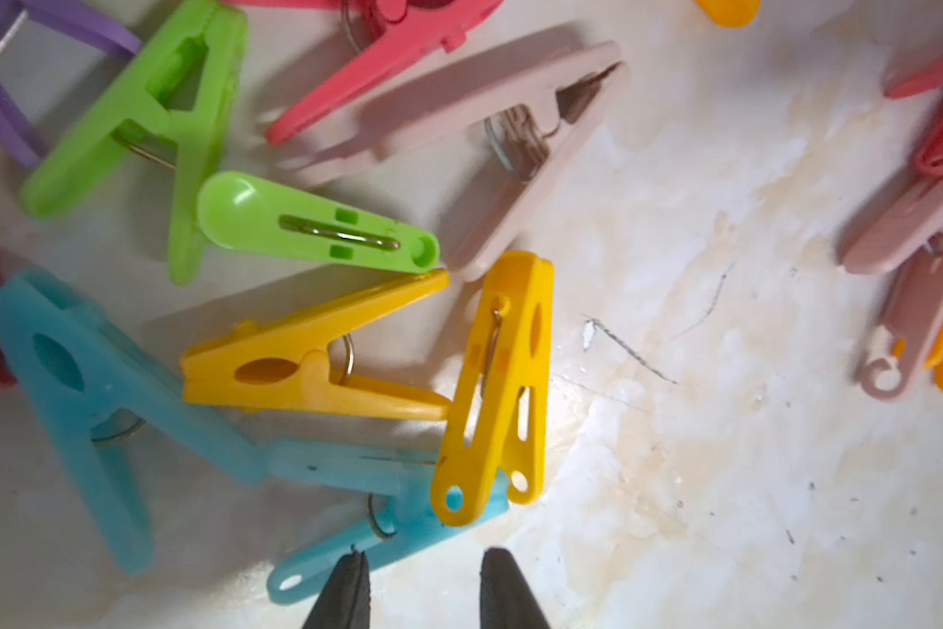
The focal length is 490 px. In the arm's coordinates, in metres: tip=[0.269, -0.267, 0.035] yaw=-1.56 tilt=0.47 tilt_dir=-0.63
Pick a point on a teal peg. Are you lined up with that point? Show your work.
Teal peg: at (380, 546)
Spot straight below the gripper: (395, 543)
Offset right in the picture: about -0.002 m
Offset up in the picture: about -0.002 m
Picture right, in the arm's axes = (cos(yaw), sin(yaw)) = (cos(-1.56), sin(-1.56)) = (0.011, -1.000)
Picture up, in the arm's axes = (-sin(yaw), cos(yaw)) = (1.000, 0.011)
Move = offset right * picture right + offset up * picture up = -0.002 * (0.011, -1.000) + (-0.002) * (1.000, 0.011) = (-0.002, 0.002) m
Goal = tip + move = (0.269, -0.267) + (-0.002, 0.002) = (0.267, -0.265) m
Length of the move = sqrt((-0.002)^2 + 0.002^2) = 0.003 m
Lined up (within 0.02 m)? 0.003 < 0.02, so yes
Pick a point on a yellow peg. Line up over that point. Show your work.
Yellow peg: at (501, 387)
Spot straight below the gripper: (395, 543)
Offset right in the picture: about 0.020 m
Offset up in the picture: about 0.034 m
Picture right, in the arm's axes = (cos(yaw), sin(yaw)) = (cos(-1.56), sin(-1.56)) = (0.011, -1.000)
Picture up, in the arm's axes = (-sin(yaw), cos(yaw)) = (1.000, 0.011)
Move = offset right * picture right + offset up * picture up = 0.020 * (0.011, -1.000) + 0.034 * (1.000, 0.011) = (0.034, -0.020) m
Goal = tip + move = (0.269, -0.267) + (0.034, -0.020) = (0.303, -0.287) m
Length of the move = sqrt(0.034^2 + (-0.020)^2) = 0.039 m
Lined up to begin with (within 0.02 m)? 0.039 >= 0.02, so no
